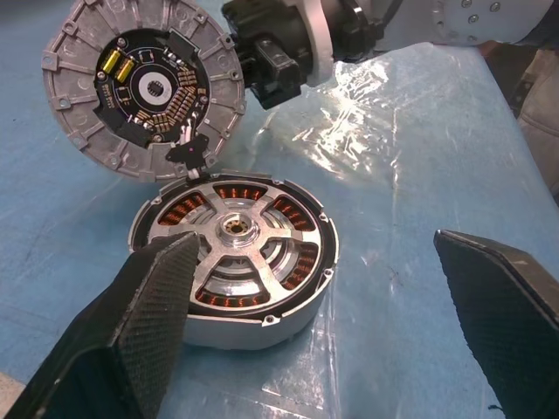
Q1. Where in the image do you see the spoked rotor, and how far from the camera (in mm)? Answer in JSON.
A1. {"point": [241, 243], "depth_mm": 152}

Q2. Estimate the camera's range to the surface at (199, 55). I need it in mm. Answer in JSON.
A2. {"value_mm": 169}

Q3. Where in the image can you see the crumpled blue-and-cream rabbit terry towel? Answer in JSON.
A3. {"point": null}

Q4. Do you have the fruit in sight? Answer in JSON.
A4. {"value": false}

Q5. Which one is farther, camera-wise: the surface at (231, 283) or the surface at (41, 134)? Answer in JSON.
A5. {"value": "surface at (41, 134)"}

